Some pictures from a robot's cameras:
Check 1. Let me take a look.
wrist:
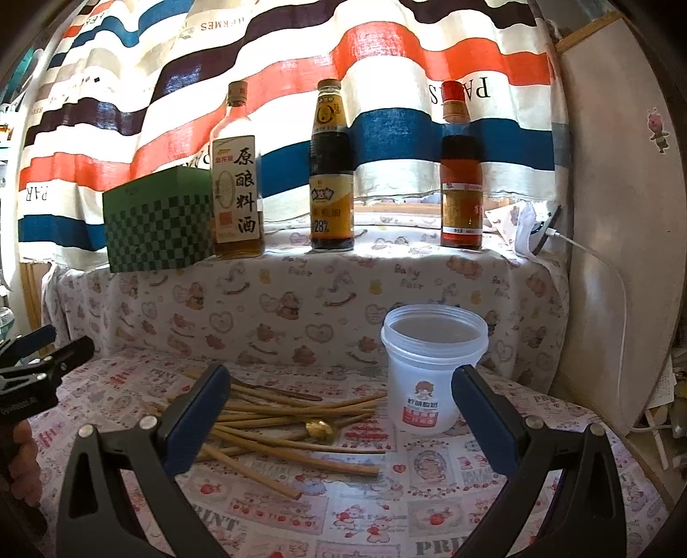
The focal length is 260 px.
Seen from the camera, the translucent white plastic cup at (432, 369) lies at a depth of 19 cm.
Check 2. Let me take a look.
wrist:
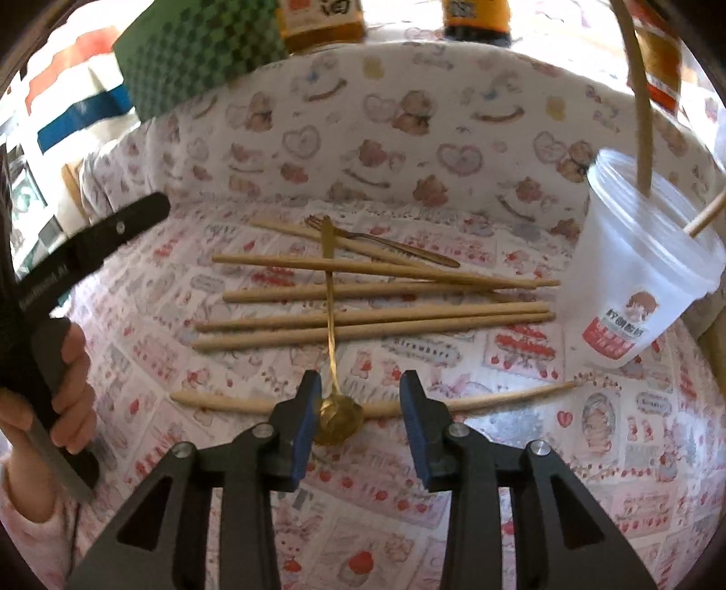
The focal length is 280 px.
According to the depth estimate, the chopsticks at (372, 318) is 16 cm from the camera.
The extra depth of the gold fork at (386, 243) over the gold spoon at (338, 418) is 9 cm.
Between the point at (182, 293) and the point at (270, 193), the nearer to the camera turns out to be the point at (182, 293).
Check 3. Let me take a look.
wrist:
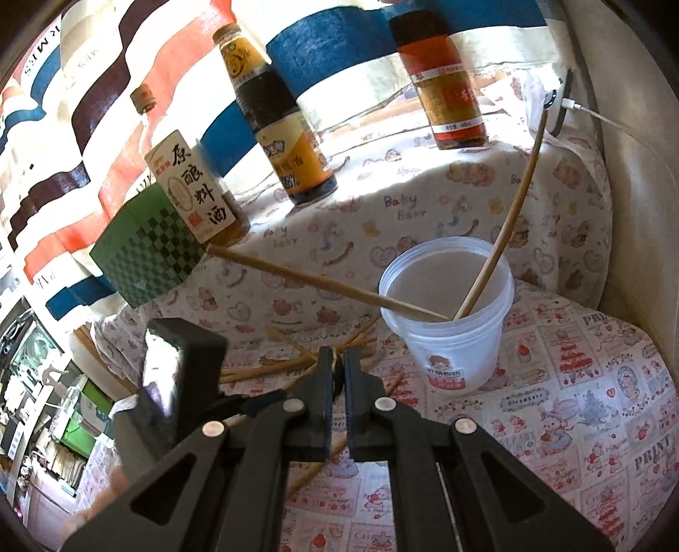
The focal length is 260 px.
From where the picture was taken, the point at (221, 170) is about 29 cm away.
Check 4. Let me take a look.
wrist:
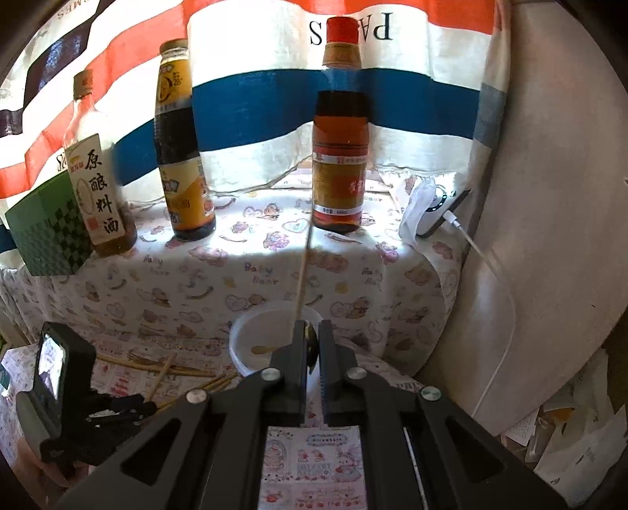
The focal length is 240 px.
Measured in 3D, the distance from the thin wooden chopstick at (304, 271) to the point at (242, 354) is 11 cm.
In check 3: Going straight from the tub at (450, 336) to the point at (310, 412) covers 10 cm.
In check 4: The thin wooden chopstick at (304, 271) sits 26 cm from the camera.
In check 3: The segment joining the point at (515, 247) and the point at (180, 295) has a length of 44 cm.
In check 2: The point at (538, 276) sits 17 cm from the camera.
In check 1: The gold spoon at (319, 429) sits 22 cm from the camera.
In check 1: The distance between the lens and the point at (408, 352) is 19 cm.
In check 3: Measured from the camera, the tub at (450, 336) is 14 cm away.
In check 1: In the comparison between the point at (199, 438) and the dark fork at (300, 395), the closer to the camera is the point at (199, 438).
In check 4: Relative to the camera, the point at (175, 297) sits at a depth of 27 cm.
